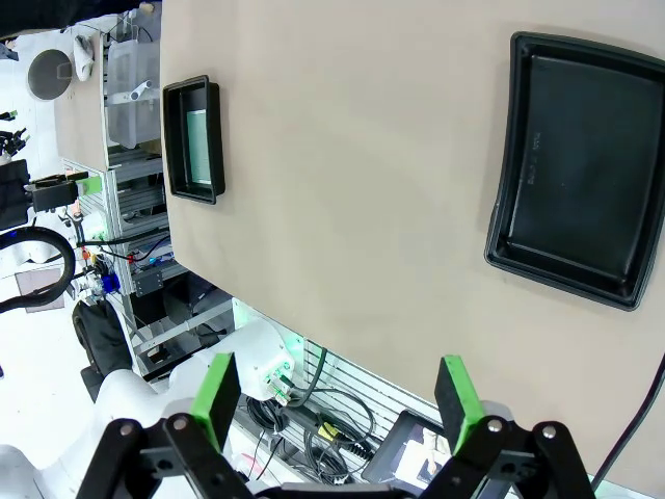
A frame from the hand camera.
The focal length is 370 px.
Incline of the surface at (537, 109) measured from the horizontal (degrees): 3 deg
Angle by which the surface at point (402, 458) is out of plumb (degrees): 33 deg
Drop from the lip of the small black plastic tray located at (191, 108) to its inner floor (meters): 0.028m
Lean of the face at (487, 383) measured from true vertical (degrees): 90 deg
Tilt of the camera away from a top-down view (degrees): 43 deg
